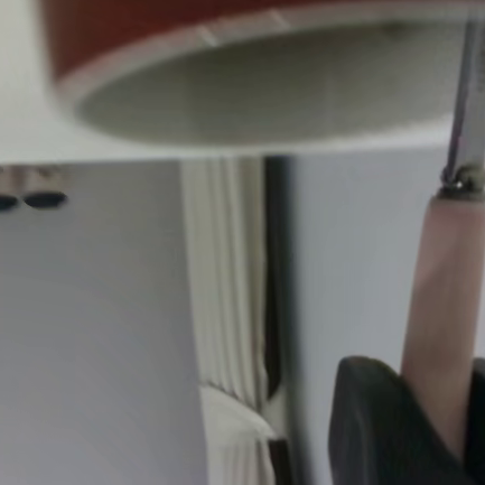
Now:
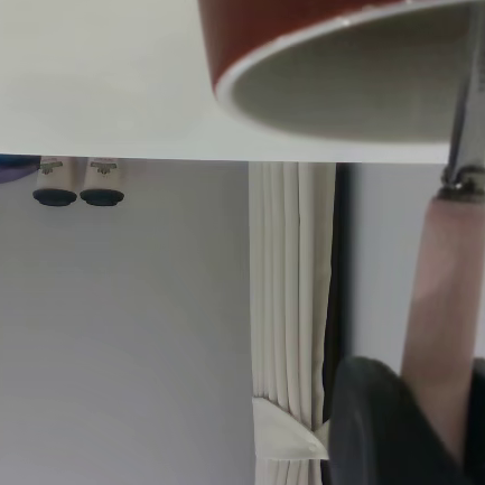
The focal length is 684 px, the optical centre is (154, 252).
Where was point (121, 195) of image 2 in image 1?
[64, 196]
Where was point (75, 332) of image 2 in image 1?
[27, 336]
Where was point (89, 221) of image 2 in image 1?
[32, 224]
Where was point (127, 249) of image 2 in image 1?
[73, 249]
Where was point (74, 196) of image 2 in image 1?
[16, 200]
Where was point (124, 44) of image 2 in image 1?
[32, 48]
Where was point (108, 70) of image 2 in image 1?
[20, 74]
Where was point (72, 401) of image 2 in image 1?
[28, 406]
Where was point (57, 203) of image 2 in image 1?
out of view
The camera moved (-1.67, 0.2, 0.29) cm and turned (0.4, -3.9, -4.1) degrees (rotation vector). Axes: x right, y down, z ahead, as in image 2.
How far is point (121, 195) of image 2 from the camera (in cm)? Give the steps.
Match in image 1: (64, 196)
Lens distortion: small
Corrected for the turn = (64, 196) rotated by (-0.4, 3.9, 4.1) degrees = (115, 197)
Disparity in x = 115 - 121 = -6 px, too small to triangulate
Depth by eye ~ 161.8 cm
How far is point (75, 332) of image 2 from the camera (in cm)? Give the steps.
Match in image 1: (27, 336)
Lens distortion: small
Corrected for the turn = (27, 336) rotated by (-0.4, 3.9, 4.1) degrees = (69, 332)
Disparity in x = 69 - 75 = -6 px, too small to triangulate
Depth by eye ~ 165.4 cm
